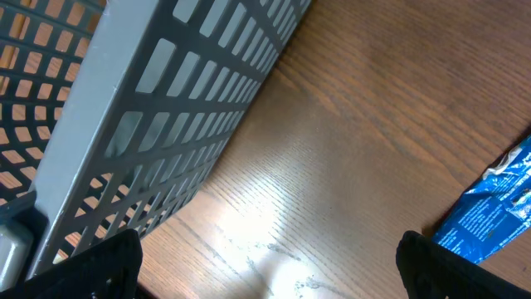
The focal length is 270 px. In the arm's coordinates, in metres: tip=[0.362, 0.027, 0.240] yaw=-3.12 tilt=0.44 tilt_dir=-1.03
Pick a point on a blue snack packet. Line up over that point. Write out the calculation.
Blue snack packet: pixel (489, 218)
Going straight down, the gripper lands at: (312, 163)
Gap right in the picture ≈ 0.184 m
Gap up in the picture ≈ -0.048 m
Picture right, in the arm's axes = (cos(yaw), sin(yaw)) = (cos(-3.12), sin(-3.12)) = (-1.000, -0.022)
Picture up, in the arm's axes = (-sin(yaw), cos(yaw)) = (0.022, -1.000)
Move = gap right · picture right + gap up · picture up = 0.184 · (-1.000, -0.022) + (-0.048) · (0.022, -1.000) = (-0.185, 0.044) m
Target = tip + move = (0.362, 0.027) + (-0.185, 0.044) = (0.177, 0.071) m
Distance to move = √((-0.185)² + 0.044²) = 0.190 m
Lined up to begin with (within 0.02 m)? 0.190 ≥ 0.02, so no
